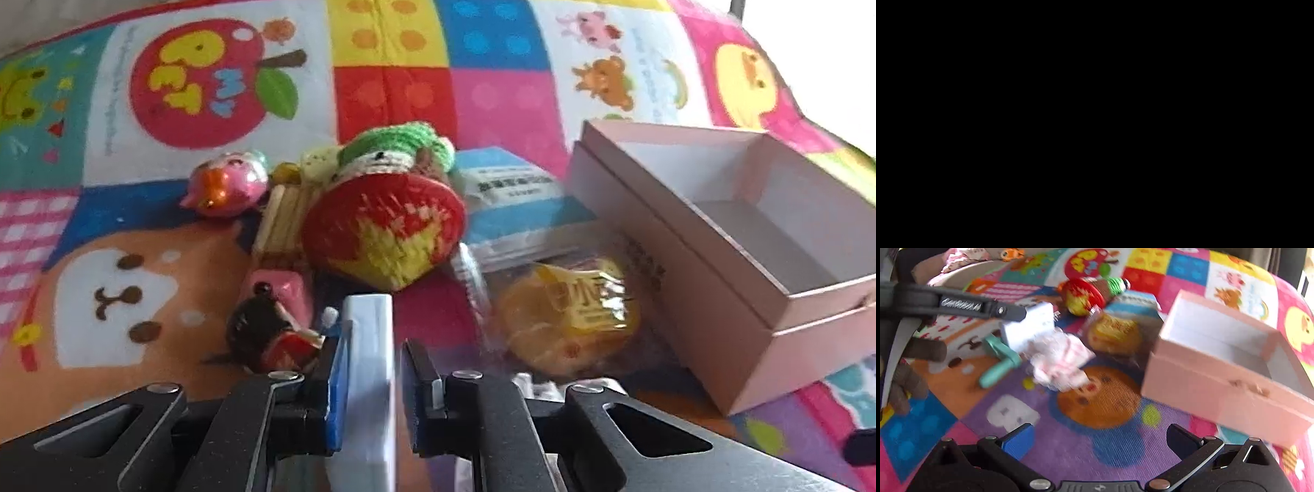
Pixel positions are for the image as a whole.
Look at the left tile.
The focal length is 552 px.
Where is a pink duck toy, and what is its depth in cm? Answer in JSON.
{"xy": [227, 188], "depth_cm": 31.2}
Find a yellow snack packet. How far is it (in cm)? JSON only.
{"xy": [570, 312], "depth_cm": 21.6}
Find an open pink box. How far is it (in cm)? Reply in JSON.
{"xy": [749, 261], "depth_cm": 19.3}
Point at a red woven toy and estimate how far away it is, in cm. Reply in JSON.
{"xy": [380, 226], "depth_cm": 24.0}
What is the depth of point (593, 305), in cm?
22.0
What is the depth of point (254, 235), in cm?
32.0
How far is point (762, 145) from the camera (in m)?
0.36
